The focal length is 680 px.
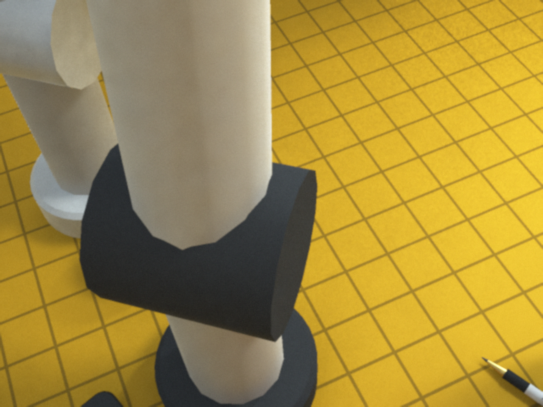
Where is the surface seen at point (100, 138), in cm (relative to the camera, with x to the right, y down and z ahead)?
(-12.6, -4.8, 50.2)

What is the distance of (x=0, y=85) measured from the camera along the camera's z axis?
668 millimetres

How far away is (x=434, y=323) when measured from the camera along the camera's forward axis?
496 mm

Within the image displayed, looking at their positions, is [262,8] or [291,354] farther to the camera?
[291,354]

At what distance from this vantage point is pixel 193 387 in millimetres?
440

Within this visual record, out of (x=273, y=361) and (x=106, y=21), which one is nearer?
(x=106, y=21)

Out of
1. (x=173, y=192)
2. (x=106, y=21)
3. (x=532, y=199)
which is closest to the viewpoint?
(x=106, y=21)

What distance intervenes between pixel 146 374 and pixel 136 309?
2.12 inches

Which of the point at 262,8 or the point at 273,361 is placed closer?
the point at 262,8

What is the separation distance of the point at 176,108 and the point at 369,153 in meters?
0.377

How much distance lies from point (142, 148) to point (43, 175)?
0.326 metres

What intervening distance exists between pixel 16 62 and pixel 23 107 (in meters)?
0.061

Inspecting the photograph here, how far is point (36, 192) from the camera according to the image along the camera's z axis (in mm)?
542

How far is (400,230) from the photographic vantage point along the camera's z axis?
1.787ft

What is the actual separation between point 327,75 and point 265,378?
1.097 ft

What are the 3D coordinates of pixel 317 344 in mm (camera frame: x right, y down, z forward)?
(33, 102, 490)

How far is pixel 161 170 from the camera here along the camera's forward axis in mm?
259

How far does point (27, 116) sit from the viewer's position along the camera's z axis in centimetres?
47.3

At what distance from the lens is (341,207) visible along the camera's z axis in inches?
22.08

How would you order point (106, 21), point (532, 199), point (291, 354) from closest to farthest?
1. point (106, 21)
2. point (291, 354)
3. point (532, 199)

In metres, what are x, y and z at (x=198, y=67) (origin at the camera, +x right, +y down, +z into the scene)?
(-0.024, -0.045, 0.224)

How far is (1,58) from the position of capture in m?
0.411

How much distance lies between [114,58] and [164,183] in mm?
55
